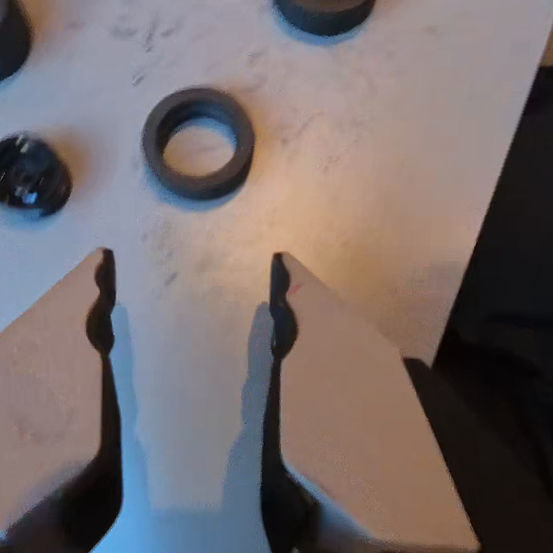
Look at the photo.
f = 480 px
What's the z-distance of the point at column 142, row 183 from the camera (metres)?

Approximately 0.190 metres

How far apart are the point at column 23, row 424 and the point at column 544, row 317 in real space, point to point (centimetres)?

Approximately 30.3 centimetres

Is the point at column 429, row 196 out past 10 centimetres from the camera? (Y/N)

Y

